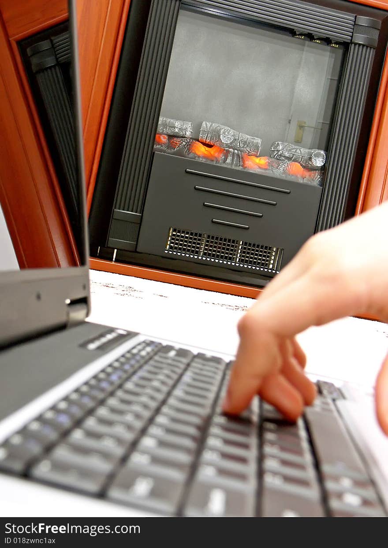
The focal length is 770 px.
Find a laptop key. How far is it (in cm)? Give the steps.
Pixel: (69, 475)
Edge pixels: (33, 466), (105, 482)
Apparent span = sqrt((105 - 33)^2 + (482 - 466)^2) = 74 px
True span ≈ 1.5 cm
Depth = focal length * true span / apparent span = 770 * 1.5 / 74 = 15.6 cm
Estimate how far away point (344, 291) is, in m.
0.173
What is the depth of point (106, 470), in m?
0.158
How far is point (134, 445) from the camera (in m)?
0.163
